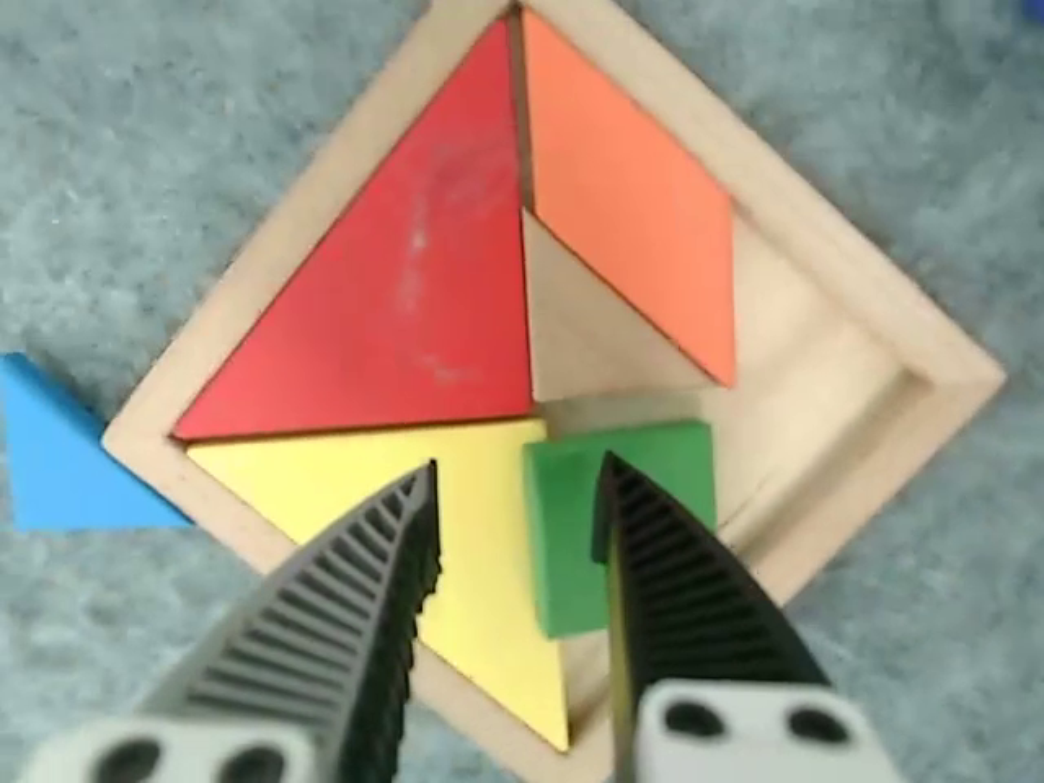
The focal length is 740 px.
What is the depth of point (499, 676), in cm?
14.6
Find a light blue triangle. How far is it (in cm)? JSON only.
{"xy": [66, 464], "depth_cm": 13.6}
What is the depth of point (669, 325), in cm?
13.0
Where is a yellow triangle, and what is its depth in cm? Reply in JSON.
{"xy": [473, 547], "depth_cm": 13.8}
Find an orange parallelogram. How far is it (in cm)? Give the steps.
Pixel: (630, 190)
Opposite edges: (576, 254), (677, 143)
Span in the image = √((677 − 576)² + (254 − 143)²) = 150 px
Actual span ≈ 2.4 cm
Distance from the camera = focal length × actual span / span in the image = 740 × 2.4 / 150 = 11.8 cm
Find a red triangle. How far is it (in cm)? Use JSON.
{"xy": [406, 276], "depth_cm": 13.0}
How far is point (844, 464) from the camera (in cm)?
13.1
